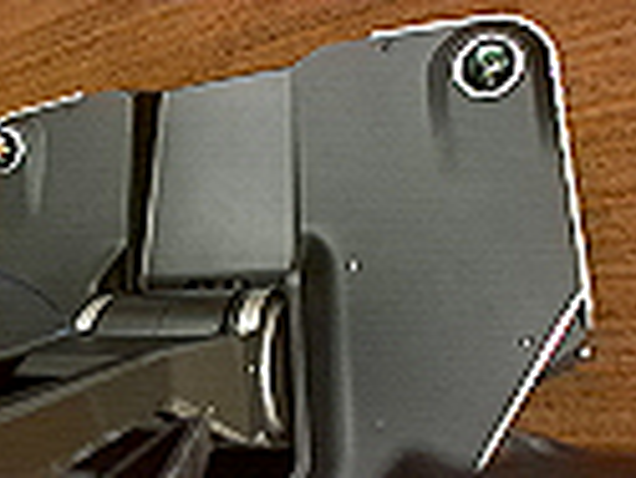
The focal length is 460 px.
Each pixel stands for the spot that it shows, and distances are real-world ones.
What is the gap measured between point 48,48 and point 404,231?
0.767 metres

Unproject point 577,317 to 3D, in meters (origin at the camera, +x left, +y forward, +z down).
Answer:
(-0.201, 0.375, 0.062)

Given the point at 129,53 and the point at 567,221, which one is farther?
the point at 129,53

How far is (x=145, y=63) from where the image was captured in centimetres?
73.6

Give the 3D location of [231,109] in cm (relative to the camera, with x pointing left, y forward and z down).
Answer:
(9.8, 51.6, -14.7)

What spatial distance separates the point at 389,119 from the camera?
425 mm

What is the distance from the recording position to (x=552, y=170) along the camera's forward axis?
1.272 feet

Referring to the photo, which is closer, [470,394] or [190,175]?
[470,394]

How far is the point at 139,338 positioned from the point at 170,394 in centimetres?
8.7

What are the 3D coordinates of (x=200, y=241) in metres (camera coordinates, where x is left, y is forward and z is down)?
(0.125, 0.485, 0.003)

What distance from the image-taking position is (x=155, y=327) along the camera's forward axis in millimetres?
342

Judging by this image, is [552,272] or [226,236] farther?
[226,236]

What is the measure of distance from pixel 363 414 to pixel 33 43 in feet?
2.821

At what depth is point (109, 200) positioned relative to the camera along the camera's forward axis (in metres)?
0.487

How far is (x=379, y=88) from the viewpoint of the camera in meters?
0.431

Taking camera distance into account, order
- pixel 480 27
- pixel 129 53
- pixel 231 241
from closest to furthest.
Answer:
pixel 480 27 < pixel 231 241 < pixel 129 53

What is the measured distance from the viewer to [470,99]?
408 mm

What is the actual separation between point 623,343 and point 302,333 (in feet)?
1.332

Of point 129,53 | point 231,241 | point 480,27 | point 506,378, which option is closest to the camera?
point 506,378

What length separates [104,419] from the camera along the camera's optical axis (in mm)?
198

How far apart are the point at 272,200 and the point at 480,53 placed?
0.231m

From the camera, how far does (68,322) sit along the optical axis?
0.475 metres

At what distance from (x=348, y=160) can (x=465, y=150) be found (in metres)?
0.101
